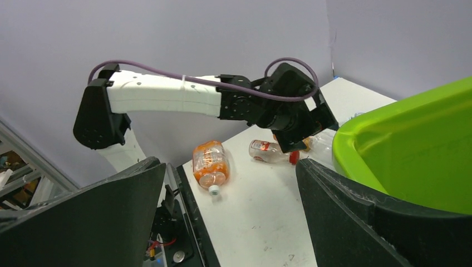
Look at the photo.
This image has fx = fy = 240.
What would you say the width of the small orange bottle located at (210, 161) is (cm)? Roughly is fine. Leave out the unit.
11
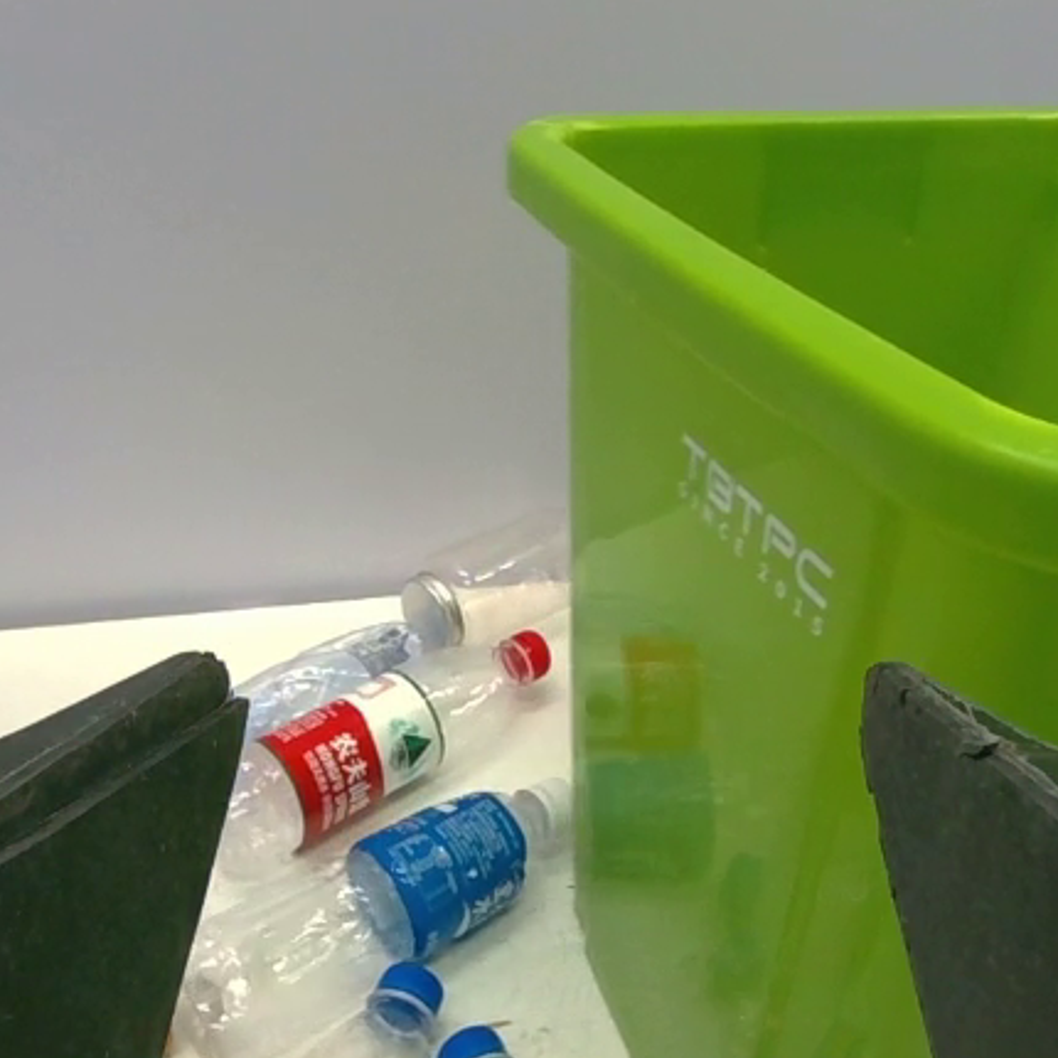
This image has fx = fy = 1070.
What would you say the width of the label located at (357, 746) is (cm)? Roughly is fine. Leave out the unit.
6
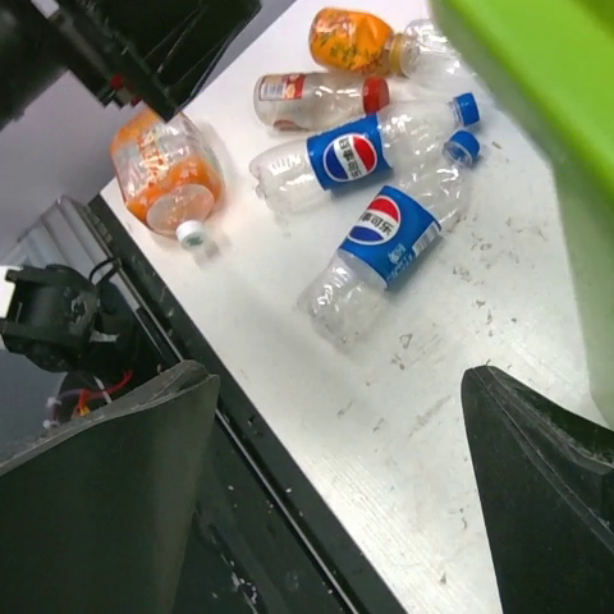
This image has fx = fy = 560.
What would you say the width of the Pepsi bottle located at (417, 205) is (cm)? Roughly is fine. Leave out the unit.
7
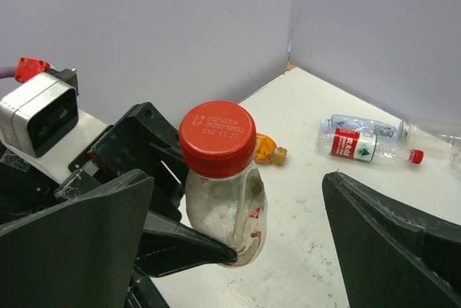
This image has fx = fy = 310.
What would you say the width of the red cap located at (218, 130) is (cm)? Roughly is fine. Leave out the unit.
4
